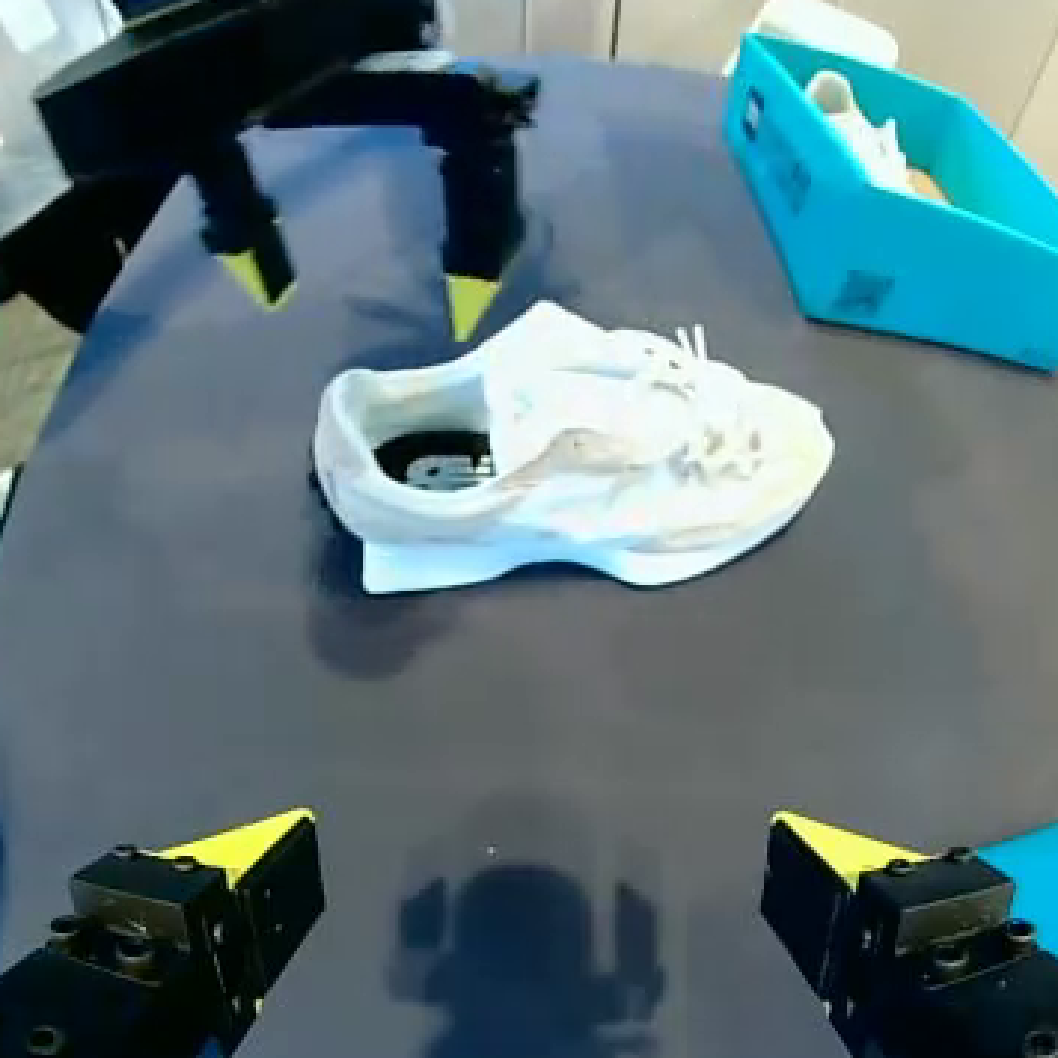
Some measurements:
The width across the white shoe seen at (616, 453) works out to 12.4 centimeters.
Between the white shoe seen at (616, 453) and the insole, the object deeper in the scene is the insole.
